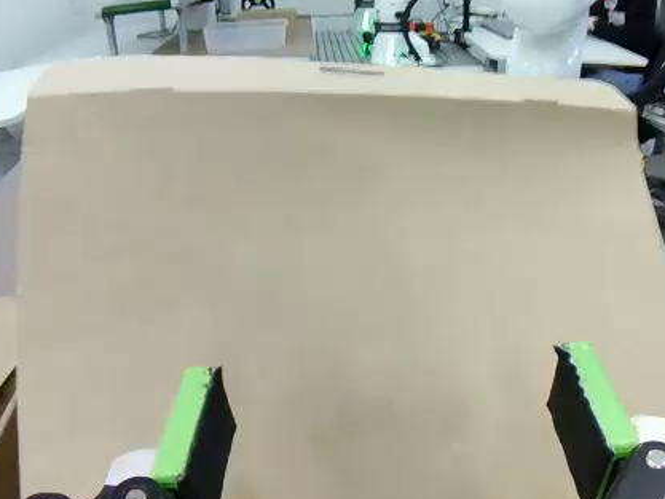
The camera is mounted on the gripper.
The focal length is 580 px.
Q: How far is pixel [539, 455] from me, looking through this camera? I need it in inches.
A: approximately 7.0 inches
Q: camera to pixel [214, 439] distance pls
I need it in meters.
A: approximately 0.121 meters
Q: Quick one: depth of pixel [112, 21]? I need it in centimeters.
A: approximately 172.1 centimeters
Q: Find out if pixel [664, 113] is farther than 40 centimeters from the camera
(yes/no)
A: yes
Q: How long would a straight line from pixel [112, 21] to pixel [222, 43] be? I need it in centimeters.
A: approximately 38.5 centimeters
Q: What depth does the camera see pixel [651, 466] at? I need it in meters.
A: approximately 0.083 meters
